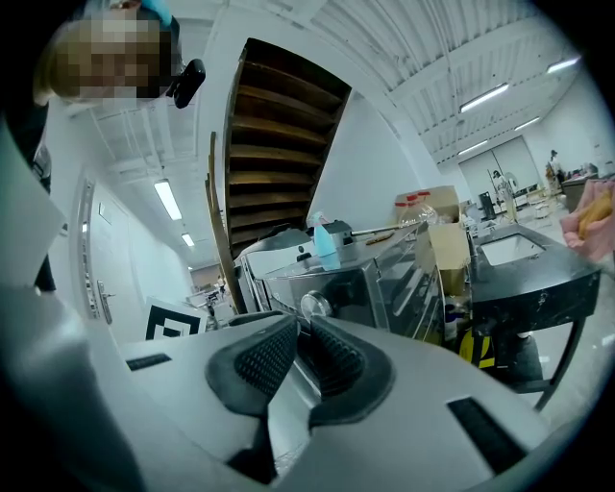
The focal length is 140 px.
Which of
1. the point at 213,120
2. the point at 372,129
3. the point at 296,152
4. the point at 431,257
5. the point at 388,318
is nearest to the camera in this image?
the point at 388,318

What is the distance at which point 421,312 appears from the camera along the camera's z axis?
0.912ft

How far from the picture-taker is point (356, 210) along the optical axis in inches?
67.35

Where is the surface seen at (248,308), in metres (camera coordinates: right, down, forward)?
(-0.521, 0.589, 1.186)

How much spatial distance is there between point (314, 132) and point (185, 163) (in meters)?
1.841

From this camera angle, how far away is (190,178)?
1886mm

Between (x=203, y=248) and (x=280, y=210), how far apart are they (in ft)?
10.550

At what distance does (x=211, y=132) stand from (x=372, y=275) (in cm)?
189.9

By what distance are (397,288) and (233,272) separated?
194.4 cm

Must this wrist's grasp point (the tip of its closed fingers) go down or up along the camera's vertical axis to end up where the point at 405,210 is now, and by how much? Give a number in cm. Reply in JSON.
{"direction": "up", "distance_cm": 25.0}

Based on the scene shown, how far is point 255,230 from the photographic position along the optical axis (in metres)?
2.112

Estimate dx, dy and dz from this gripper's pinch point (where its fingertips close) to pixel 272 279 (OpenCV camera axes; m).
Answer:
(-0.093, 0.052, 0.302)

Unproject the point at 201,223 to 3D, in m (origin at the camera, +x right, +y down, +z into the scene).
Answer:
(-2.754, -0.510, 3.311)

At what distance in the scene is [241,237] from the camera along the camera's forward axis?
198.7cm

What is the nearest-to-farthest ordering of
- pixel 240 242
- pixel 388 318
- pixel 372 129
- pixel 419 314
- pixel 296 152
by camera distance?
pixel 388 318 < pixel 419 314 < pixel 372 129 < pixel 296 152 < pixel 240 242

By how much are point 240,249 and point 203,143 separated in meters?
1.454

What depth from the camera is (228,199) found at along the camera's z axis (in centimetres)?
141.7

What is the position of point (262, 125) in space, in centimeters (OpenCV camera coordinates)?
(-42.5, -113.4, 115.1)

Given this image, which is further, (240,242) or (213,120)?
(240,242)

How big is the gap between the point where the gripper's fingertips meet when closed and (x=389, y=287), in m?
0.168

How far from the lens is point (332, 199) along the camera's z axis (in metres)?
1.926

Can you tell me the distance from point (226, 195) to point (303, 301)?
151.9 centimetres

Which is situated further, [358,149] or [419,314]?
[358,149]

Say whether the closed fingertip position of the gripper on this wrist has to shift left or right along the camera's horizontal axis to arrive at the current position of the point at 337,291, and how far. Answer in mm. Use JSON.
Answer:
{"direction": "right", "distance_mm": 54}

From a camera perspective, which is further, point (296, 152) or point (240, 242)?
point (240, 242)

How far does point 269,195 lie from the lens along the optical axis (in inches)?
71.68

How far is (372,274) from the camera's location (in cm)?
18.5
